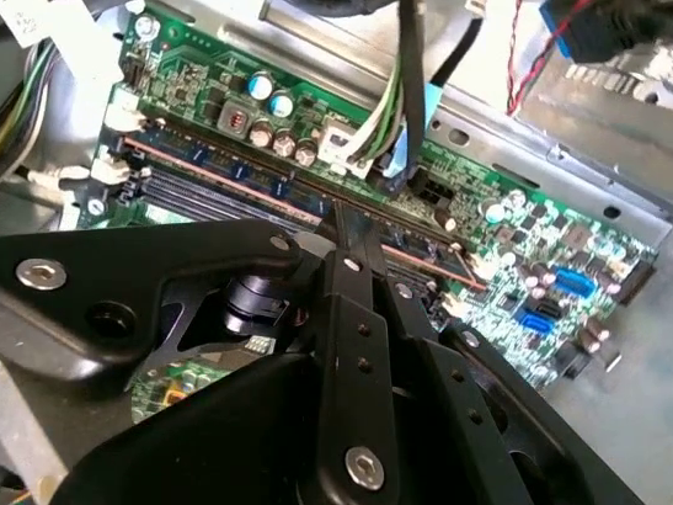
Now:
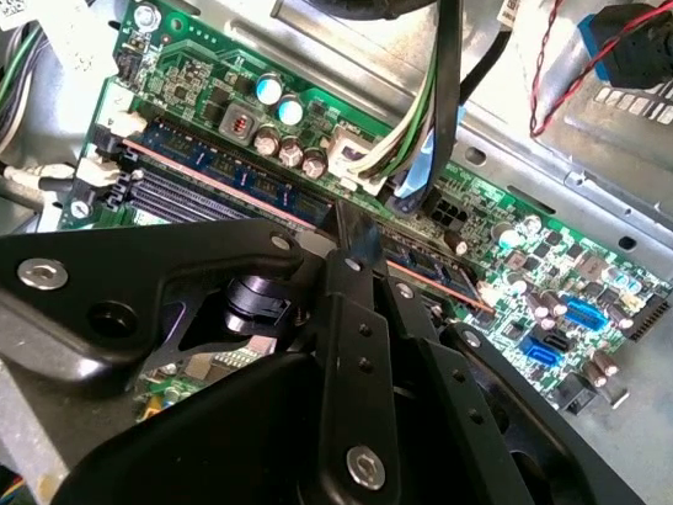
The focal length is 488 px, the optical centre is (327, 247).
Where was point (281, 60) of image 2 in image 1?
[270, 59]
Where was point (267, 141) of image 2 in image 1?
[261, 133]
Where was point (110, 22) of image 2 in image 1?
[114, 34]
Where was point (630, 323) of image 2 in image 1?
[618, 288]
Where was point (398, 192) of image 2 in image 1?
[385, 174]
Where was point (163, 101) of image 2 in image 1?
[165, 103]
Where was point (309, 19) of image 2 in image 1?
[295, 19]
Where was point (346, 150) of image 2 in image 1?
[333, 138]
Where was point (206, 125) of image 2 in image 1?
[205, 122]
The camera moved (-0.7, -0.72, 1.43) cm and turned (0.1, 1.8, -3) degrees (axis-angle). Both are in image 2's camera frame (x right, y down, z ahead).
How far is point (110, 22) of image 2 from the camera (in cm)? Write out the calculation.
Same point in image 1: (114, 34)
Lens distortion: small
Without the rotation = (114, 34) rotated by (-0.1, -1.8, 3) degrees = (107, 21)
Disparity in x = 107 − 110 = -3 px, too small to triangulate
Depth by eye ≈ 15.7 cm
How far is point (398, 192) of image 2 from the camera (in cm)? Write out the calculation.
Same point in image 1: (385, 174)
Lens distortion: small
Without the rotation = (385, 174) rotated by (-0.1, -1.8, 3) degrees = (373, 178)
Disparity in x = 373 − 398 = -25 px
Pixels from centre = 373 − 327 = 46 px
Depth = (focal length × move right − pixels from centre × move ahead) / disparity = (488 × (-0.7) − 46 × 1.43) / (-25) = (-341.6 − 65.78) / (-25) = -407.38 / (-25) = 16.3 cm
